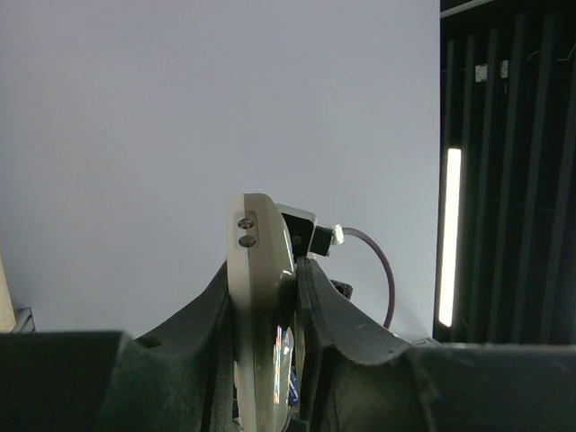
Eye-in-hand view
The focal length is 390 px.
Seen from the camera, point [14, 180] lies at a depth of 66.5 centimeters.
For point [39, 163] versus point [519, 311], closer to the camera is point [39, 163].
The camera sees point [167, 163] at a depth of 74.6 centimeters.
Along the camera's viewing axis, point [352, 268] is 94.7 centimeters out.
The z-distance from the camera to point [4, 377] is 3.0 centimeters.
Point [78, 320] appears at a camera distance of 76.0 centimeters.
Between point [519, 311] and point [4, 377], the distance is 247.3 centimeters.
